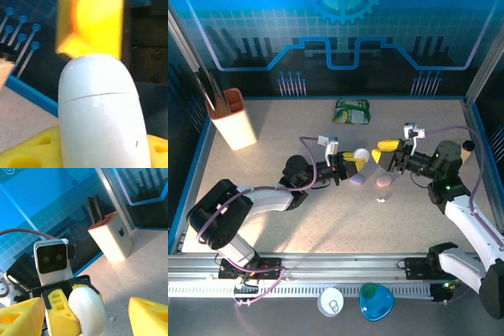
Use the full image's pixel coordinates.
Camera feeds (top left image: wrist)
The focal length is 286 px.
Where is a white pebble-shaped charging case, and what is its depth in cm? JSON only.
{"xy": [100, 126], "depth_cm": 6.0}
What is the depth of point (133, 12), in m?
0.194
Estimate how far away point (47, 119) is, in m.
0.590
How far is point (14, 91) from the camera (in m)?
0.615
